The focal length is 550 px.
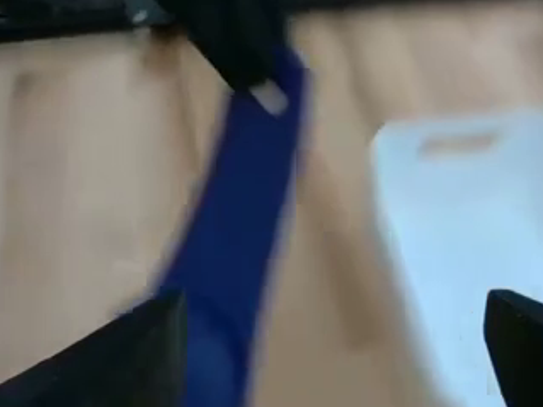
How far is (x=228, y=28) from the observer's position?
145 mm

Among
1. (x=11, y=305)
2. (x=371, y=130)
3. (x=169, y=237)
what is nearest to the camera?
(x=11, y=305)

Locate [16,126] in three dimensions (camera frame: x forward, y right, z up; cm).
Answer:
(42.4, -19.3, 5.8)

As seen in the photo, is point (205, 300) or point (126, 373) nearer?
point (126, 373)

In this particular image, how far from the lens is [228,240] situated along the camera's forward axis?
15.5 centimetres

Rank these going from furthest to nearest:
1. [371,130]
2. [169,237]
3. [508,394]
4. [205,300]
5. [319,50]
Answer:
[319,50], [371,130], [169,237], [205,300], [508,394]

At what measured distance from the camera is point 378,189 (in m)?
0.326

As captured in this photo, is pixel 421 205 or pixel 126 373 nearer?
pixel 126 373

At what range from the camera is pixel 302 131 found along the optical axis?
0.501ft

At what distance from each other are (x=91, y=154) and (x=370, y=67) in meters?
0.247

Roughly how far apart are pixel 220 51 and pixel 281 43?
0.017m

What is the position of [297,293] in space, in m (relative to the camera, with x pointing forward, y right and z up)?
(0.350, 0.017, -0.058)

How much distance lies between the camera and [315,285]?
354 millimetres

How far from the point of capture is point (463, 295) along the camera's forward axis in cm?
35.3

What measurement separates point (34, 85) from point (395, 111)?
0.294 m

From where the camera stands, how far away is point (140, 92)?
45.2 cm

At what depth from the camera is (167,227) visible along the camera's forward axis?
376mm

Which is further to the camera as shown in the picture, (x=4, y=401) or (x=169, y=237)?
(x=169, y=237)

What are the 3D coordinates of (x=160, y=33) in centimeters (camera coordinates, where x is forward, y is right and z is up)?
(49.8, -9.8, 15.2)

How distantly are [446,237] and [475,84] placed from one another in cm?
17.6

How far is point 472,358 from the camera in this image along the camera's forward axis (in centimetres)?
32.8

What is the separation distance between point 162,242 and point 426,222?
0.182 m

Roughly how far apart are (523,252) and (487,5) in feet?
0.979
